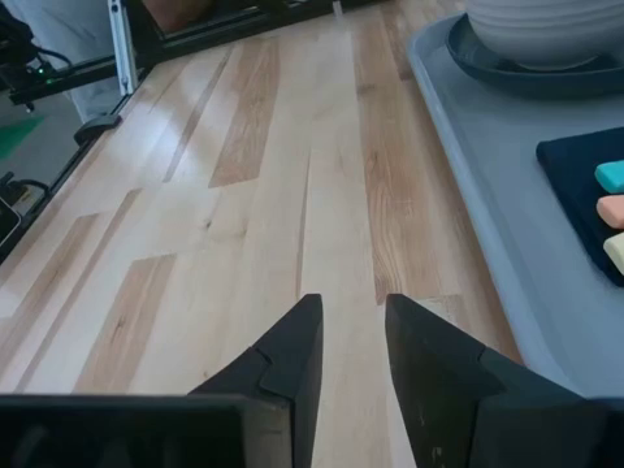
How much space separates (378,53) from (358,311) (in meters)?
0.351

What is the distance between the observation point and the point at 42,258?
355mm

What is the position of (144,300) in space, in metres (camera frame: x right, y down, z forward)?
(-0.110, 0.044, 0.279)

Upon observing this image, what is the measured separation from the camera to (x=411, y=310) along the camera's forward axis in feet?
0.310

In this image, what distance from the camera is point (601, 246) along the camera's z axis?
204 mm

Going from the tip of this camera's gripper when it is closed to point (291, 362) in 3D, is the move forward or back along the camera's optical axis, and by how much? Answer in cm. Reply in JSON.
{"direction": "back", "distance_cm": 4.1}

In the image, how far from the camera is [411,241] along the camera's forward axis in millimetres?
253

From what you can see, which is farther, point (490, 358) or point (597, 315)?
point (597, 315)

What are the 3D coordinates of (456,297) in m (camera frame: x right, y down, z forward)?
(0.074, 0.032, 0.216)

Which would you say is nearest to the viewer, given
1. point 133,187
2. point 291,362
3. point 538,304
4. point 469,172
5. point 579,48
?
point 291,362

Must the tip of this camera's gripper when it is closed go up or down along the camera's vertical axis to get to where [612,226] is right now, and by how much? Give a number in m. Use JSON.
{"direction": "up", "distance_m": 0.023}

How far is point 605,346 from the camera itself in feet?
0.574

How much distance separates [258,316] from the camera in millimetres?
243

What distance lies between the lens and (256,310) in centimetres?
24.8

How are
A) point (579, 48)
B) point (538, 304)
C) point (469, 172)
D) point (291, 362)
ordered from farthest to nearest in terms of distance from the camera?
point (579, 48), point (469, 172), point (538, 304), point (291, 362)

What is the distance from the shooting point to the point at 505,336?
0.194 metres

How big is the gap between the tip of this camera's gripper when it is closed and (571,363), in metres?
0.120

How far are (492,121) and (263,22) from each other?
0.477 meters

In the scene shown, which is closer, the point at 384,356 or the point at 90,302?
the point at 384,356

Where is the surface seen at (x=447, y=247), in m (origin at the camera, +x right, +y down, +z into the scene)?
(0.078, 0.008, 0.242)

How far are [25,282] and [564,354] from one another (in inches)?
14.52

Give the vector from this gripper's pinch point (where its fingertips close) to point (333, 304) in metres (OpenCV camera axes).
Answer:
(0.001, 0.020, 0.126)

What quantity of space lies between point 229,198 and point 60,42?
67.6 centimetres

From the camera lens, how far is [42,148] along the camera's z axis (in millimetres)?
555

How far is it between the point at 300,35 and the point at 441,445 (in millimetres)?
617

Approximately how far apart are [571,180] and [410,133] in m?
0.132

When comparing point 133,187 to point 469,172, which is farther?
point 133,187
